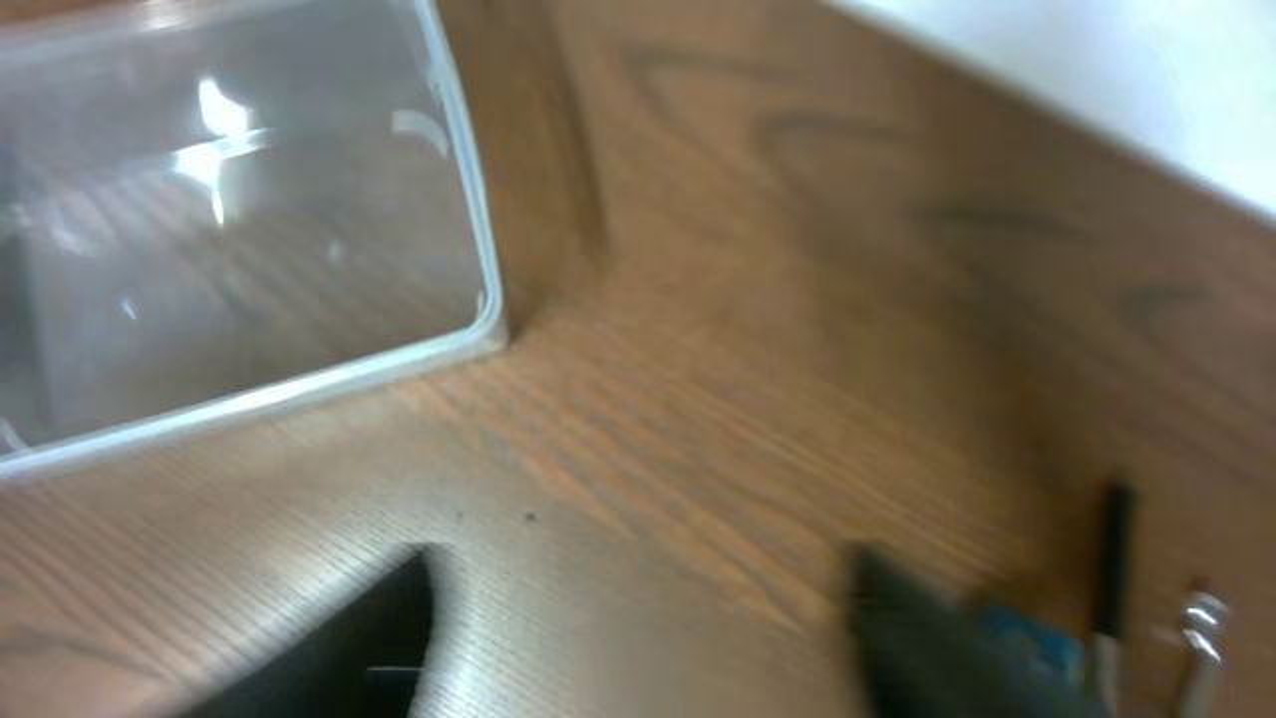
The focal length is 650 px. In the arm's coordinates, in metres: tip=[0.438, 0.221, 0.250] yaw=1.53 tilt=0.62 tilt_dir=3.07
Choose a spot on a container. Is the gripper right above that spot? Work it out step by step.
Container: pixel (250, 272)
Where the gripper would land: (622, 509)
Gap right in the picture: about -0.214 m
Gap up in the picture: about 0.129 m
Picture right, in the arm's axes = (cos(yaw), sin(yaw)) = (cos(1.53), sin(1.53)) = (0.041, 0.999)
Picture up, in the arm's axes = (-sin(yaw), cos(yaw)) = (-0.999, 0.041)
Move = gap right * picture right + gap up * picture up = -0.214 * (0.041, 0.999) + 0.129 * (-0.999, 0.041) = (-0.138, -0.208) m
Target = tip + move = (0.438, 0.221) + (-0.138, -0.208) = (0.300, 0.013) m
Distance to move = sqrt((-0.138)^2 + (-0.208)^2) = 0.250 m
Lined up (within 0.02 m)? 0.250 >= 0.02, so no
